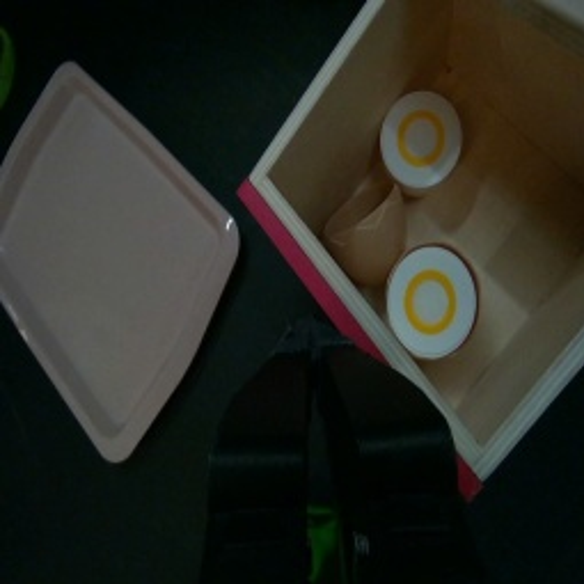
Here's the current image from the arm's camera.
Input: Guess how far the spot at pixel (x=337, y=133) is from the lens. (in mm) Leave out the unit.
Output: 150
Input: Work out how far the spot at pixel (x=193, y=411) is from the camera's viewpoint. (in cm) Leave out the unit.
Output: 21.6
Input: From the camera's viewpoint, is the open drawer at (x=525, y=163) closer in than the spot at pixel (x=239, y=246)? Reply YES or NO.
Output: YES
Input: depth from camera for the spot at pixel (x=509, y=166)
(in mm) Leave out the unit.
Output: 177
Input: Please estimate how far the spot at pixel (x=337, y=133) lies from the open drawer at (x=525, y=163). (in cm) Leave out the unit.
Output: 10.0
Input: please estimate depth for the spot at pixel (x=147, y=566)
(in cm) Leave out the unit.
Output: 21.0
